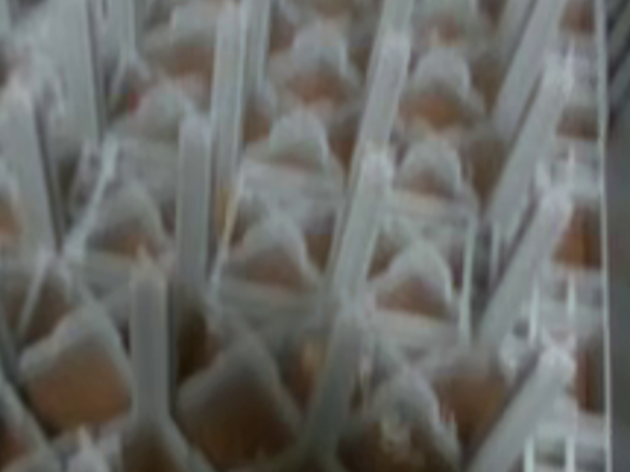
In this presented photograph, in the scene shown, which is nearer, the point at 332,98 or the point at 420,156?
the point at 420,156

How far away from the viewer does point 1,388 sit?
301 millimetres

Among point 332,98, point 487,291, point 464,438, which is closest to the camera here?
point 464,438

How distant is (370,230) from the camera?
0.294 meters

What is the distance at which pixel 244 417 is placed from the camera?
31.8 centimetres

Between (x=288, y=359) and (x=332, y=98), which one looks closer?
(x=288, y=359)

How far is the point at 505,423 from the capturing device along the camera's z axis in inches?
10.55

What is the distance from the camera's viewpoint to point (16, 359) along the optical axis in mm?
308

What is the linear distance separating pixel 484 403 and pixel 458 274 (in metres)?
0.052

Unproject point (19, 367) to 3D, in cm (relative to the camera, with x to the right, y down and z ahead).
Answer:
(-9.9, 4.4, 31.1)

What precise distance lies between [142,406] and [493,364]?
126 millimetres

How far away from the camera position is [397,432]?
12.56 inches

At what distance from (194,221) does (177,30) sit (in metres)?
0.141

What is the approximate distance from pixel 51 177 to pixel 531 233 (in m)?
0.154

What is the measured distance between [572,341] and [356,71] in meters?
0.149

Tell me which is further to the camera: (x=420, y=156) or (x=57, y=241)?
(x=420, y=156)

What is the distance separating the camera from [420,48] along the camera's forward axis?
0.428 m

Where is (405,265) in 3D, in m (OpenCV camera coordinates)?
(0.032, 0.011, 0.347)

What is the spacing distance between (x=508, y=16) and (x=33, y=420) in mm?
268

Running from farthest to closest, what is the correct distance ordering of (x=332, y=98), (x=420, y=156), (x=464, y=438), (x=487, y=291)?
1. (x=332, y=98)
2. (x=420, y=156)
3. (x=487, y=291)
4. (x=464, y=438)

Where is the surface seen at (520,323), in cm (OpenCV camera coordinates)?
(7.4, 3.2, 34.7)

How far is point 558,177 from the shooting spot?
392mm

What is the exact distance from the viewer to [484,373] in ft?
1.117
